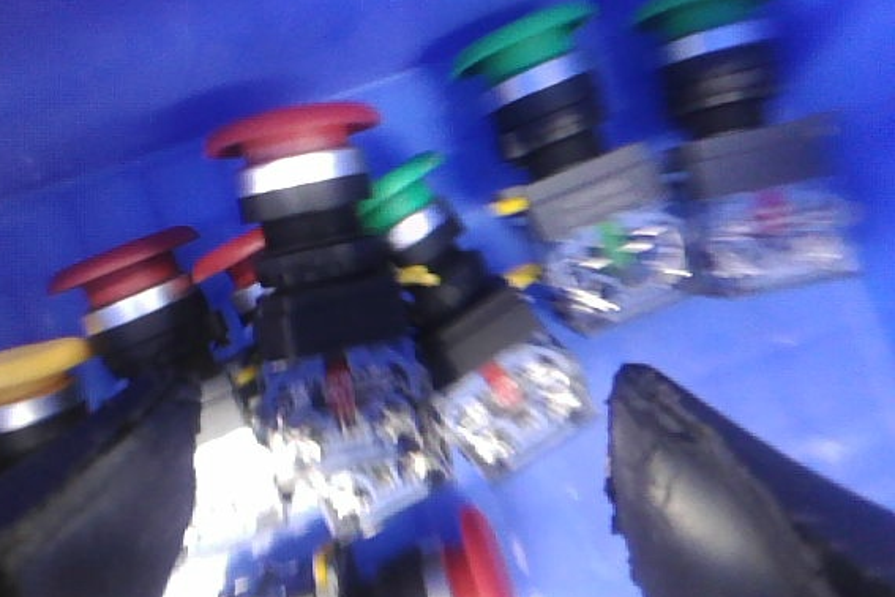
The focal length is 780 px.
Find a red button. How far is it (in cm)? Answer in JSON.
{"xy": [128, 269], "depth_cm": 17.5}
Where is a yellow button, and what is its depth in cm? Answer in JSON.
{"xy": [22, 371], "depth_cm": 17.3}
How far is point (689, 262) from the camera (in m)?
0.181
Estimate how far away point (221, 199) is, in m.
0.203
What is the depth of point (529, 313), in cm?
18.1
